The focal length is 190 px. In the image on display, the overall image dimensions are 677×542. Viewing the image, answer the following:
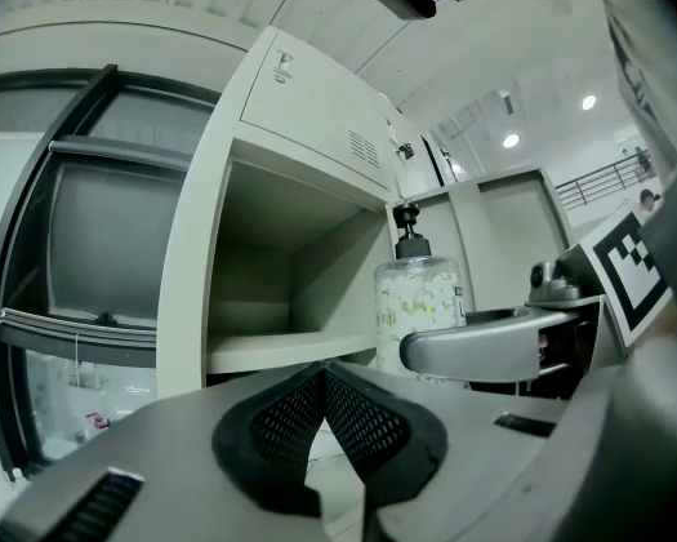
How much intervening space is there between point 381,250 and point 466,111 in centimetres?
536.8

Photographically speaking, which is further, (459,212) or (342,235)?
(342,235)

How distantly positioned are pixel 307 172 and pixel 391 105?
1.796 feet

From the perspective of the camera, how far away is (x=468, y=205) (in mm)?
236

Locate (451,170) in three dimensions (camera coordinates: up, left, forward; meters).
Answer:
(0.462, -0.536, 0.785)

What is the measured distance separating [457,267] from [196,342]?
0.187 m

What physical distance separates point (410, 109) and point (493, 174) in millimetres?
1644

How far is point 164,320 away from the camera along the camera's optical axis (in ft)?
0.318

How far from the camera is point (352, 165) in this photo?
0.266 metres

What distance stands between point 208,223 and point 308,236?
0.353m

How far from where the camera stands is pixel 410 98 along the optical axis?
4.173 feet

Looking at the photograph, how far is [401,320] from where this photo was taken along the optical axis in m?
0.123

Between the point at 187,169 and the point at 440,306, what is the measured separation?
1.043 m

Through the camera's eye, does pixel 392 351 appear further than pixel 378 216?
No

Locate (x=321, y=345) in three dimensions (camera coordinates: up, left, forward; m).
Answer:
(-0.092, 0.020, 0.233)

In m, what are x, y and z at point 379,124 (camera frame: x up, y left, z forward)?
(0.337, -0.100, 0.381)

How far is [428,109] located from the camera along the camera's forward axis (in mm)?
1177

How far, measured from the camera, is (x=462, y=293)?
126 millimetres

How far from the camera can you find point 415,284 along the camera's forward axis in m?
0.123

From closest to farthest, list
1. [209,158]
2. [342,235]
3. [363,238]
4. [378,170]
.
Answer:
1. [209,158]
2. [378,170]
3. [363,238]
4. [342,235]

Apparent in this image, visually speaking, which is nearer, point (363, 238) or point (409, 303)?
point (409, 303)

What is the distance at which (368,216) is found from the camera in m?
0.358

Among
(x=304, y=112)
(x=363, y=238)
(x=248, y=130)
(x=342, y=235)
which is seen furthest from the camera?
(x=342, y=235)
